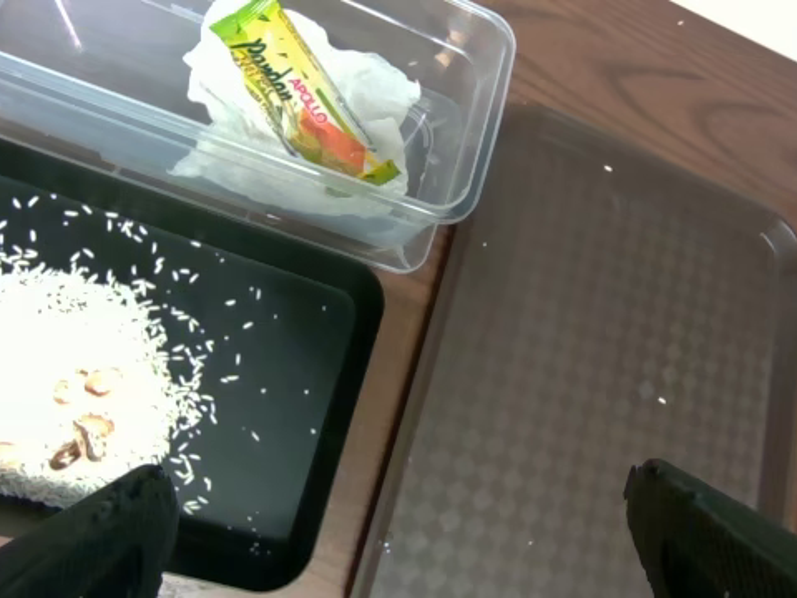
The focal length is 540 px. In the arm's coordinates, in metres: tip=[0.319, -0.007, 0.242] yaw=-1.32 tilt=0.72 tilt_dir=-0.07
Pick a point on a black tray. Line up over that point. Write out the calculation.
Black tray: pixel (244, 548)
Spot straight below the gripper: (286, 440)
Gap right in the image ~ -0.020 m
Gap up in the image ~ -0.061 m
Image right, in the arm's axes = (cos(yaw), sin(yaw)) = (cos(-1.32), sin(-1.32)) = (0.248, -0.969)
Image up, in the arm's axes = (-sin(yaw), cos(yaw)) = (0.969, 0.248)
Move = gap right * image right + gap up * image up = -0.020 * (0.248, -0.969) + (-0.061) * (0.969, 0.248) = (-0.064, 0.004) m
Goal = tip + move = (0.319, -0.007) + (-0.064, 0.004) = (0.255, -0.003) m
Length of the move = sqrt((-0.064)**2 + 0.004**2) = 0.064 m
Lined up to begin with (within 0.02 m)? 0.064 >= 0.02, so no
